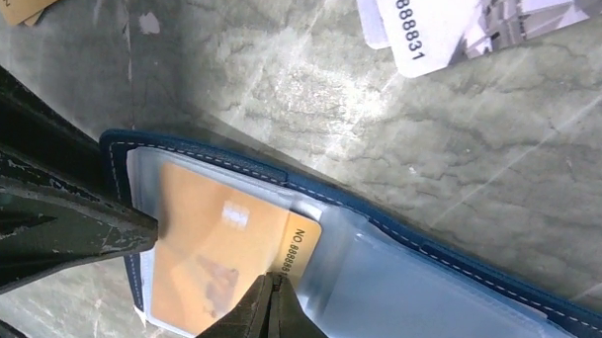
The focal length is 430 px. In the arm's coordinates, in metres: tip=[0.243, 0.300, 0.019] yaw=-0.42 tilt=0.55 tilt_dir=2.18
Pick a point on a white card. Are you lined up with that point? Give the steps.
White card: pixel (382, 43)
Where the gripper would land: (284, 270)
Offset right in the image: about 0.029 m
Offset up in the image: about 0.080 m
Image right, in the arm's axes = (cos(yaw), sin(yaw)) = (cos(-0.42), sin(-0.42)) = (0.913, -0.408)
Image up, in the arm's axes = (-sin(yaw), cos(yaw)) = (0.408, 0.913)
Move = offset right * image right + offset up * image up = 0.029 * (0.913, -0.408) + 0.080 * (0.408, 0.913) = (0.059, 0.061) m
New position = tip + move = (0.243, 0.300) + (0.059, 0.061) = (0.302, 0.361) m
Length of the move = sqrt(0.059^2 + 0.061^2) = 0.085 m
Lined up (within 0.02 m)? 0.085 >= 0.02, so no
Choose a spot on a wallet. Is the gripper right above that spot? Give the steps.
Wallet: pixel (402, 298)
Where the gripper would land: (284, 270)
Offset right in the image: about 0.044 m
Offset up in the image: about 0.009 m, after correcting for the viewing angle (in raw pixels, the point is below the landing spot)
Image right, in the arm's axes = (cos(yaw), sin(yaw)) = (cos(-0.42), sin(-0.42)) = (0.913, -0.408)
Image up, in the arm's axes = (-sin(yaw), cos(yaw)) = (0.408, 0.913)
Move = offset right * image right + offset up * image up = 0.044 * (0.913, -0.408) + 0.009 * (0.408, 0.913) = (0.044, -0.010) m
New position = tip + move = (0.243, 0.300) + (0.044, -0.010) = (0.287, 0.290) m
Length of the move = sqrt(0.044^2 + (-0.010)^2) = 0.045 m
Lined up (within 0.02 m)? 0.045 >= 0.02, so no
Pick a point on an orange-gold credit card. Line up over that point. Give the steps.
Orange-gold credit card: pixel (233, 237)
Where the gripper would land: (284, 270)
Offset right in the image: about -0.014 m
Offset up in the image: about 0.016 m
Image right, in the arm's axes = (cos(yaw), sin(yaw)) = (cos(-0.42), sin(-0.42)) = (0.913, -0.408)
Image up, in the arm's axes = (-sin(yaw), cos(yaw)) = (0.408, 0.913)
Move = offset right * image right + offset up * image up = -0.014 * (0.913, -0.408) + 0.016 * (0.408, 0.913) = (-0.006, 0.020) m
New position = tip + move = (0.243, 0.300) + (-0.006, 0.020) = (0.237, 0.320) m
Length of the move = sqrt((-0.006)^2 + 0.020^2) = 0.021 m
Lined up before moving (within 0.02 m)? 0.021 >= 0.02, so no
